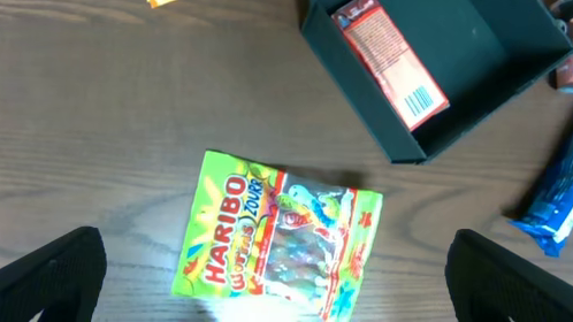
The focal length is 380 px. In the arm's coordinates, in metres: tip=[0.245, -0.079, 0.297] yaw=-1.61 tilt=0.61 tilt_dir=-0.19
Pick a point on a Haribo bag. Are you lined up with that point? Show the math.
Haribo bag: at (246, 242)
Spot straight below the gripper: (242, 188)
Error right in the image ≈ 0.005 m
Error up in the image ≈ -0.051 m
Image right, in the arm's axes = (cos(yaw), sin(yaw)) = (cos(-1.61), sin(-1.61)) = (-0.039, -0.999)
Image up, in the arm's axes = (-sin(yaw), cos(yaw)) = (0.999, -0.039)
Move = error right × image right + error up × image up = 0.005 × (-0.039, -0.999) + (-0.051) × (0.999, -0.039) = (-0.051, -0.003) m
Goal = tip + move = (0.245, -0.079) + (-0.051, -0.003) = (0.194, -0.082) m
Distance to move = √((-0.051)² + (-0.003)²) = 0.051 m
Lined up (within 0.02 m)? 0.051 ≥ 0.02, so no
